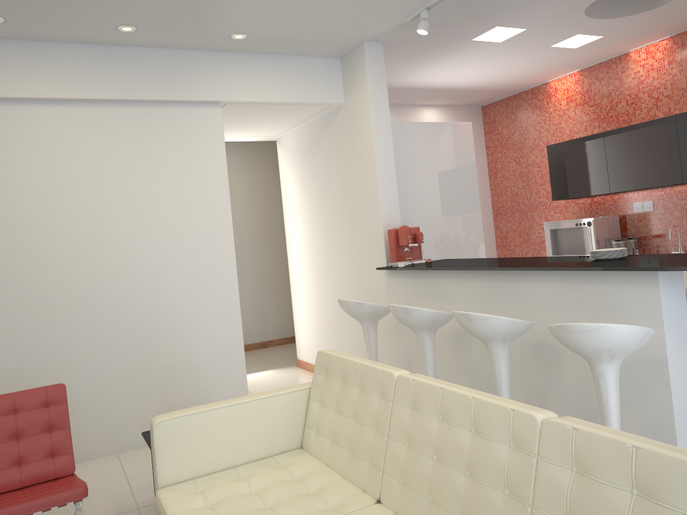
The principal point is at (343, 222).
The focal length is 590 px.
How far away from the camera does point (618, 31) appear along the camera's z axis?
567 cm

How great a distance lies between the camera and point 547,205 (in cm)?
756

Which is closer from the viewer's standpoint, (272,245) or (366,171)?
(366,171)

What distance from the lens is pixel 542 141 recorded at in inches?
298

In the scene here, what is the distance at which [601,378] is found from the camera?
2.73 meters

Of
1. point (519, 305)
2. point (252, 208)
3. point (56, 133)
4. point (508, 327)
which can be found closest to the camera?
point (508, 327)

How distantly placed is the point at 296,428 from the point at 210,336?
2154mm

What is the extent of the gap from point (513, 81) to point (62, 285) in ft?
18.0

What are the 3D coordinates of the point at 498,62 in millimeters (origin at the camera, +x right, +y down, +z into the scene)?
(1658, -1706, 6338)

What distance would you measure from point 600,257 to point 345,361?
174cm

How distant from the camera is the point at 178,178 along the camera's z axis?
16.3 feet

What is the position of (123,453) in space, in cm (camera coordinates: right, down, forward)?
(-170, 179, 459)

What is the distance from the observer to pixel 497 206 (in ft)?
27.5

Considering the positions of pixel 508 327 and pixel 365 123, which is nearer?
pixel 508 327

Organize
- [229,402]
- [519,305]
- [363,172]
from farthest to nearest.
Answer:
[363,172] > [519,305] > [229,402]

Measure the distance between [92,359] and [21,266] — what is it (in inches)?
34.5

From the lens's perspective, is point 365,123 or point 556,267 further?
point 365,123

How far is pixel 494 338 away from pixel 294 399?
115 centimetres

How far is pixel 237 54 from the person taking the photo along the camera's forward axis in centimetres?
517

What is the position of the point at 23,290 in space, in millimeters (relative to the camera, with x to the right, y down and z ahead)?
(-2363, 505, 4391)

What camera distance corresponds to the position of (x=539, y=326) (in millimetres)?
3595

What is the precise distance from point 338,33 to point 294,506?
12.3ft

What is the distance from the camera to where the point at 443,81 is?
6.91 meters
